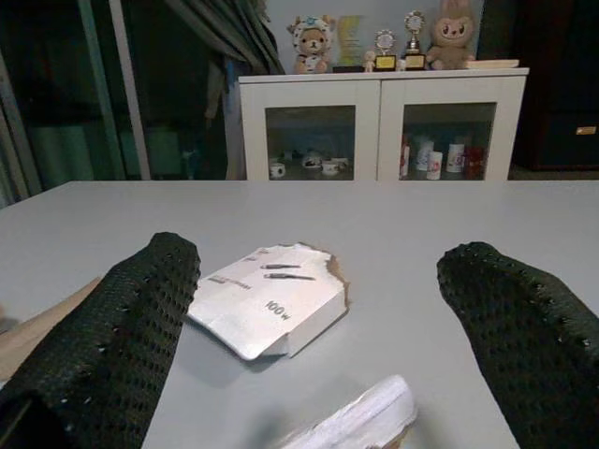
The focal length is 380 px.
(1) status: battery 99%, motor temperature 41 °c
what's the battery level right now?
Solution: 99%
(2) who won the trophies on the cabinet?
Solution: can't tell from the photo
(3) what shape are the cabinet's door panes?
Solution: roughly rectangular
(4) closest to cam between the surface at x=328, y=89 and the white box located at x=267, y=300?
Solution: white box located at x=267, y=300
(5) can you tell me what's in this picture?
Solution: two dark mesh-textured gripper fingers reach over a pale table with a torn white box on it, and behind it is a white cabinet with trophies and plush toys on top.
